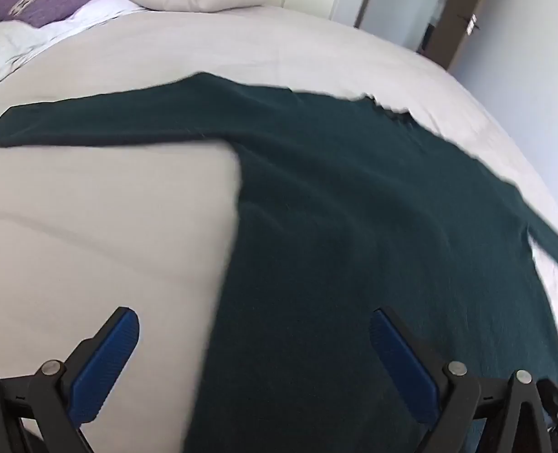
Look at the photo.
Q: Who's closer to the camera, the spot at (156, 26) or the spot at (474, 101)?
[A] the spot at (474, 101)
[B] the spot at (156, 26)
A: B
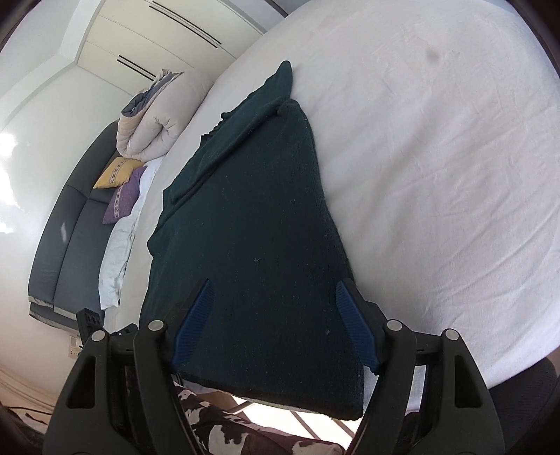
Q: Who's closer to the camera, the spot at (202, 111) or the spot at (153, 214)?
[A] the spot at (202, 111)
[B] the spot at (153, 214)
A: B
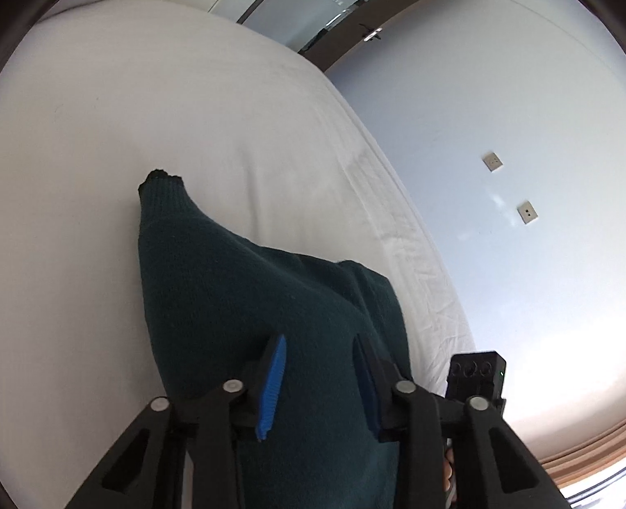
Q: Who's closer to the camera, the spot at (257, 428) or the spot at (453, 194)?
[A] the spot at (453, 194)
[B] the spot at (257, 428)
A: B
